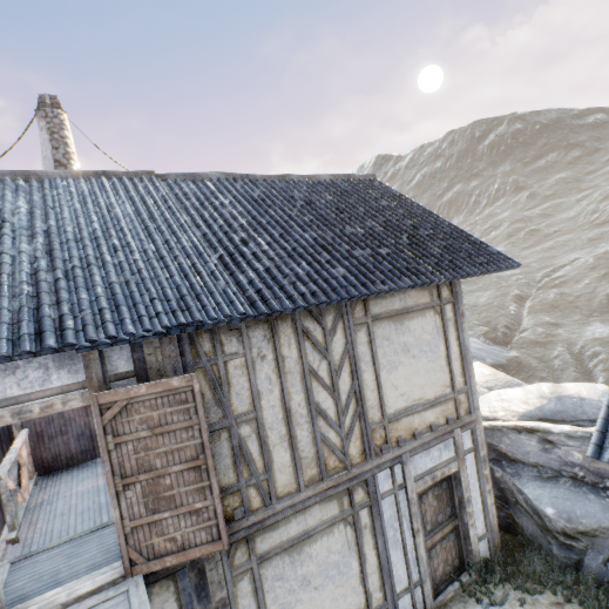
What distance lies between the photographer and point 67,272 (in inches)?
177

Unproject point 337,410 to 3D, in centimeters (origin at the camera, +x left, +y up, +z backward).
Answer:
(-50, -169, -595)

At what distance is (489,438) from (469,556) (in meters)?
2.58

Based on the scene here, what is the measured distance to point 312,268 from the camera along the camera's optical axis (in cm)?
591

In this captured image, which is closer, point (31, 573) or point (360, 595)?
point (31, 573)

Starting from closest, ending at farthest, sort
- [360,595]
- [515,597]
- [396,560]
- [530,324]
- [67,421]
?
1. [360,595]
2. [396,560]
3. [515,597]
4. [67,421]
5. [530,324]

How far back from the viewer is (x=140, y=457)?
4205 mm

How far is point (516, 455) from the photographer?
841cm

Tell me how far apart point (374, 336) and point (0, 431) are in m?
8.58

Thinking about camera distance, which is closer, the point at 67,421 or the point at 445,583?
the point at 445,583

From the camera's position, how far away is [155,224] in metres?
5.94

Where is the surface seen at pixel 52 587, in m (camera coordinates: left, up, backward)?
(3.15, -3.52, -4.34)

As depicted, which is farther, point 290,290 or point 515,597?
point 515,597

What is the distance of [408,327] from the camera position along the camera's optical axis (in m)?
6.90

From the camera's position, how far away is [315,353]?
5.83 m

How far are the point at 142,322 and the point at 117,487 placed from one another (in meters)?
1.96

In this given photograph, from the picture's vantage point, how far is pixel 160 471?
14.0ft

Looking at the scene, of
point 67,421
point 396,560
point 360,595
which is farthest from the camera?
point 67,421

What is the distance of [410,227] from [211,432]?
5740mm

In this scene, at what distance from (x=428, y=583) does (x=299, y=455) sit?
3674 millimetres

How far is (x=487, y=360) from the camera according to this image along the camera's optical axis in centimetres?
2769

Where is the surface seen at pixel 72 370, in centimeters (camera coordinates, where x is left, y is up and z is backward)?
(268, -76, -411)

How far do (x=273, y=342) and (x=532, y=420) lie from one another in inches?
285
